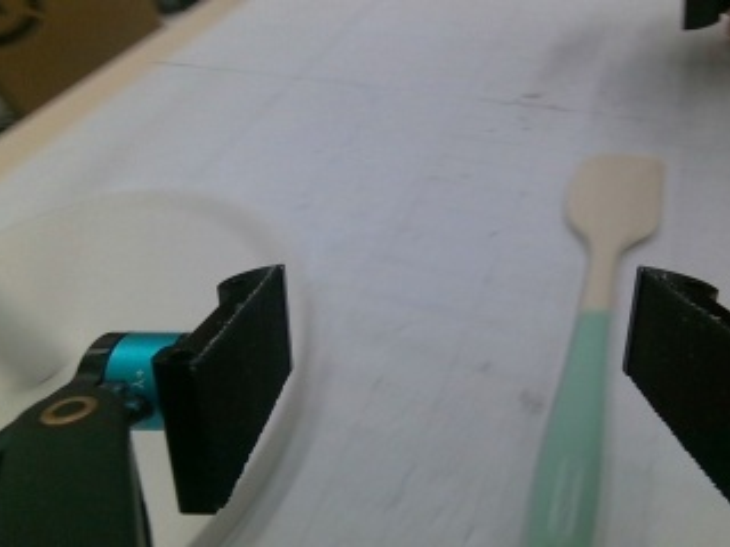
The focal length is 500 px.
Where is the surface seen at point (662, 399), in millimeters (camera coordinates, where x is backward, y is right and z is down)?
(-86, 55, 23)

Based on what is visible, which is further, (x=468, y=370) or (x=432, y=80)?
(x=432, y=80)

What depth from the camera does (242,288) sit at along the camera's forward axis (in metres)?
0.09

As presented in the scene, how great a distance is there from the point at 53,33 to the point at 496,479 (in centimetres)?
186.8

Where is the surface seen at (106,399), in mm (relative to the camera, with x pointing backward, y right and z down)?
(-68, -34, 17)

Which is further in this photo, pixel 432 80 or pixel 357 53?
pixel 357 53

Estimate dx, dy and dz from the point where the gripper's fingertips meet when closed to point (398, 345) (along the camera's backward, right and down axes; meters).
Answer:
(-0.081, -0.007, 0.022)

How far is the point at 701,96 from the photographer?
266mm

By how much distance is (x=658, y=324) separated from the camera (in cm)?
8.8

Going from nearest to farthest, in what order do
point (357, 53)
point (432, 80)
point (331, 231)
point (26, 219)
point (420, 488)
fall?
1. point (420, 488)
2. point (331, 231)
3. point (26, 219)
4. point (432, 80)
5. point (357, 53)

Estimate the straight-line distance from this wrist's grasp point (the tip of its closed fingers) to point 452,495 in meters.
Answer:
0.07

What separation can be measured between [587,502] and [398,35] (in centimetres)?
34.5

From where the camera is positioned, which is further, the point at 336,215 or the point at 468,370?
the point at 336,215

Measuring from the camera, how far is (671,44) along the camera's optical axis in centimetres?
30.8

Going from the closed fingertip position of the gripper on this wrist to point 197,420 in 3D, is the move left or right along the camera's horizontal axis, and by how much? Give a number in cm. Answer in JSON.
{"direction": "left", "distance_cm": 4.4}

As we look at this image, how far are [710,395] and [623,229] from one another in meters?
0.15

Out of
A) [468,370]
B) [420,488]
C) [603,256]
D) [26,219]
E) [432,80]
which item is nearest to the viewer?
[420,488]

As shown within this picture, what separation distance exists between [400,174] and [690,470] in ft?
0.60

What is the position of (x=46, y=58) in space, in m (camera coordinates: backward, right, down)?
(-1.551, -0.943, -0.644)

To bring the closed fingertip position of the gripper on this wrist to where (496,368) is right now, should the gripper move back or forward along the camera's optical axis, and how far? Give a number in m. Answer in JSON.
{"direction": "forward", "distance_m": 0.066}

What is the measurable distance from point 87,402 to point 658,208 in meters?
0.23

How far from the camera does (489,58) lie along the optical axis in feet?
1.09

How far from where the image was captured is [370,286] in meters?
0.21

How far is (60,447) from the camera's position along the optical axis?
0.06m

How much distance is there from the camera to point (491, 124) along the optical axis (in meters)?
0.28

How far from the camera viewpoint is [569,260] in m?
0.20

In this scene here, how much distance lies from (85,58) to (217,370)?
1.88m
